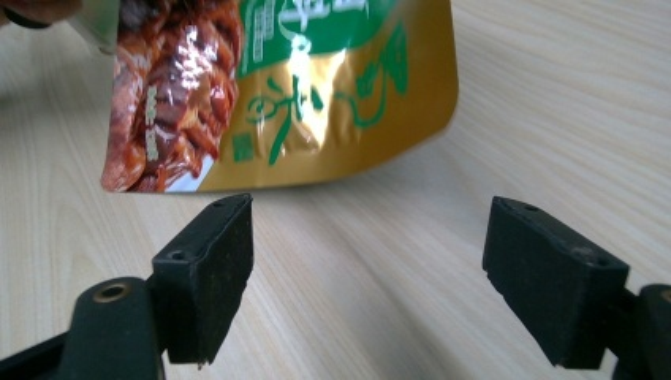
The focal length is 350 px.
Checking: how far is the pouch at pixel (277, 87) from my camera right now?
16.6 cm.
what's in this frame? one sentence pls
A shiny gold and green food packet with a picture of glazed meat is held over a light wood-grain surface, with two black gripper jaws in the foreground.
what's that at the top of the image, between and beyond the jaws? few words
gold and green food packet
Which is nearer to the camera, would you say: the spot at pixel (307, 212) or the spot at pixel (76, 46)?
The spot at pixel (307, 212).
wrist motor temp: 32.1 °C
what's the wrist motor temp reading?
The wrist motor temp is 32.1 °C.
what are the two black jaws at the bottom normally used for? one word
gripping
